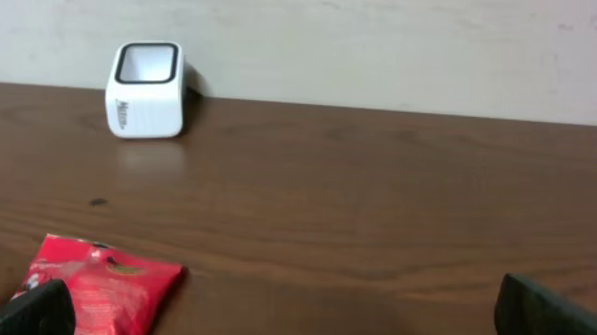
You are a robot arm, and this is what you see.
1. Using screen coordinates where y increases downward, is the dy needed to move a cursor from the white barcode scanner to the red packet at x=118, y=282 negative or positive?
positive
2. Considering only the red packet at x=118, y=282 and the white barcode scanner, is the white barcode scanner in the background or the foreground?
the background
3. If the camera fired its flash, would the red packet at x=118, y=282 catch more of that light than the white barcode scanner?
yes
4. Would the red packet at x=118, y=282 get closer to the centre if the camera's view shifted right?
no
5. If I rotate the picture 90 degrees clockwise, is the gripper below or above the red packet at x=118, y=282?
below
6. Viewing the camera frame through a mirror by mistake, on which side of the gripper would the white barcode scanner seem to be, right or left?
right
